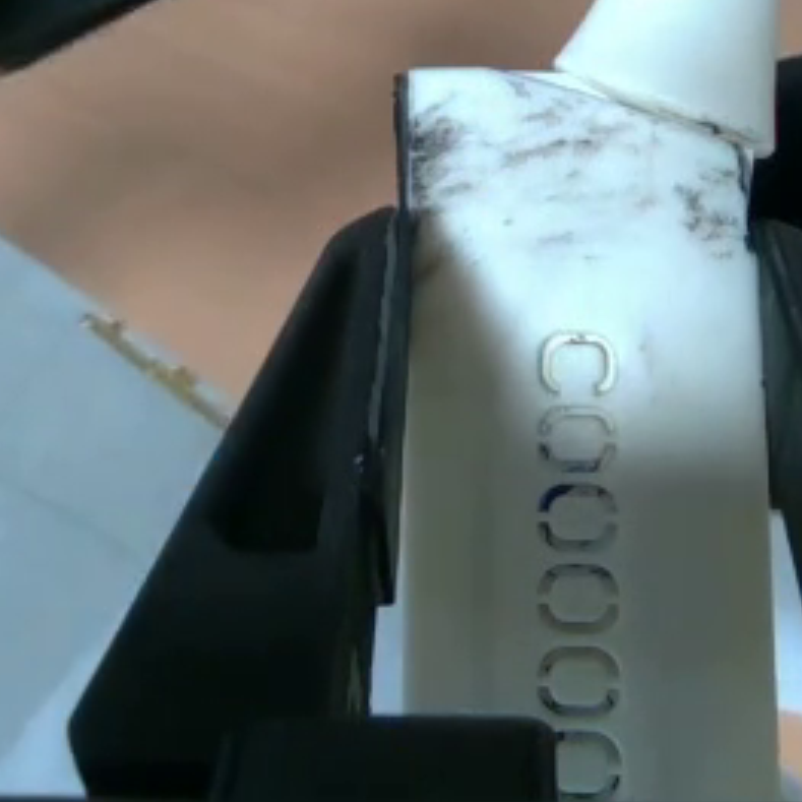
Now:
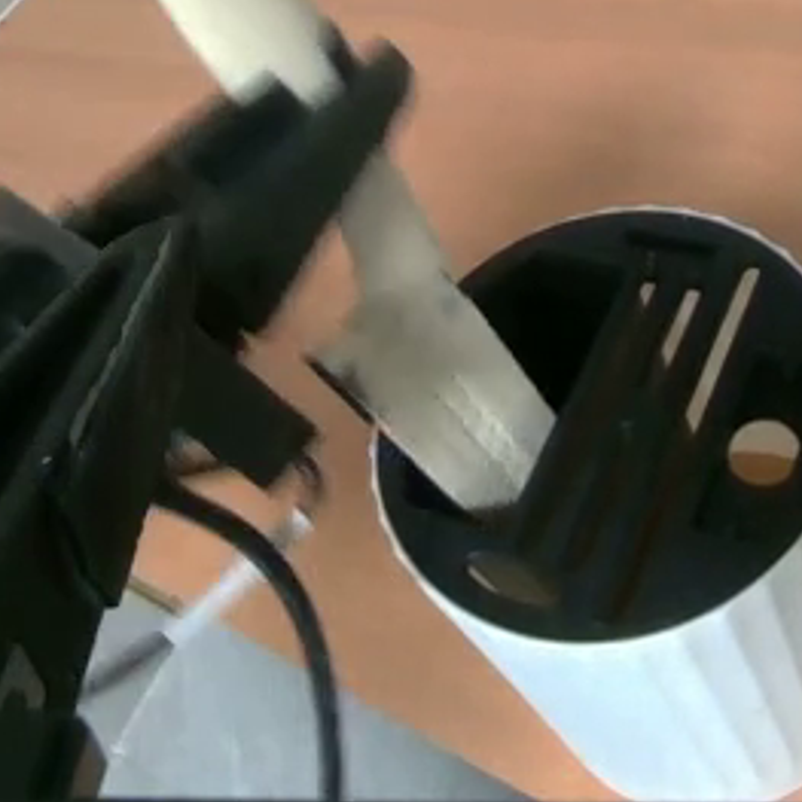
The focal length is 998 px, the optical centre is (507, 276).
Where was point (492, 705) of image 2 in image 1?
hidden
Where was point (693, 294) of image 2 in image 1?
out of view
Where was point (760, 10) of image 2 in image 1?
out of view
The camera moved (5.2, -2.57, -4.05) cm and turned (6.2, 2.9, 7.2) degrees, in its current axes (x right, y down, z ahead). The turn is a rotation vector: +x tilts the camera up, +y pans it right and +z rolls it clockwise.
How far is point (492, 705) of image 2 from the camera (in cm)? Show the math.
In image 1: hidden, so can't triangulate
Estimated depth ≈ 45.2 cm
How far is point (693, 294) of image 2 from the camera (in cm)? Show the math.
In image 1: out of view, so can't triangulate
Estimated depth ≈ 32.7 cm
